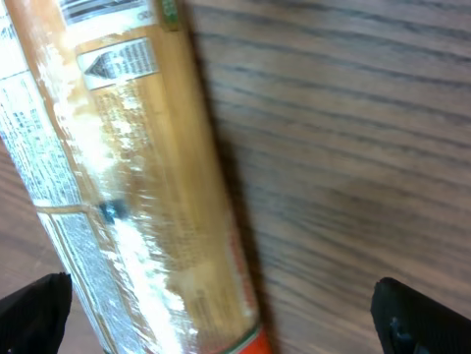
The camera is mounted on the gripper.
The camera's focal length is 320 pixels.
> sideways + vertical offset from gripper axis to the barcode at column 75, row 15
I need it in m. Round it. Answer in a sentence.
Lining the jaws up with the barcode at column 75, row 15 requires a translation of 0.05 metres to the left and 0.08 metres up.
> What's the depth to the barcode at column 75, row 15 in m? Round it. Answer in a sentence.
Along the camera's viewing axis, the barcode at column 75, row 15 is 0.10 metres out.
